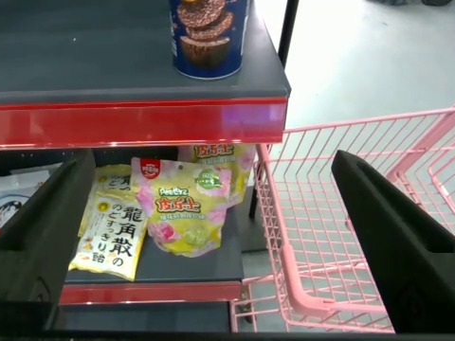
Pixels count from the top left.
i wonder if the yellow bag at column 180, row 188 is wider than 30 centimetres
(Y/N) N
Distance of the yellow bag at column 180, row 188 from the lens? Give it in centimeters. 53.4 centimetres
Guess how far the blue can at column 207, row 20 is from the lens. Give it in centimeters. 24.0 centimetres
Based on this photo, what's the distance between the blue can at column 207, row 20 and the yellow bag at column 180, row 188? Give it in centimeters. 33.1 centimetres
